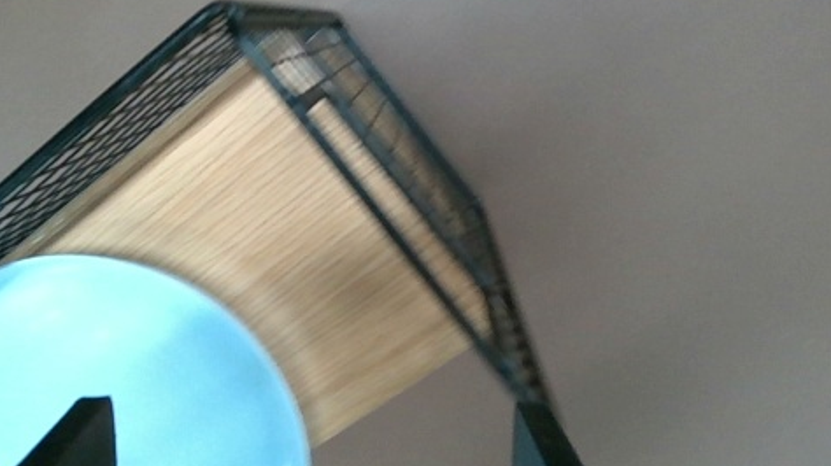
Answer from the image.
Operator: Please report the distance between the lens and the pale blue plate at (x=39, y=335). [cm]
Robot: The depth is 29.1 cm.
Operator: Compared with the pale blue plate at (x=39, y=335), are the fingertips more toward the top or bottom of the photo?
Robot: The fingertips are nearer the bottom of the photo than the pale blue plate at (x=39, y=335).
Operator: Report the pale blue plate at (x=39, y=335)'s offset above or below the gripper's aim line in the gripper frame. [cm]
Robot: Go 2.5 cm down.
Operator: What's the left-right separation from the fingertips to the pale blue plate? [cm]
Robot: 12.9 cm left or so.
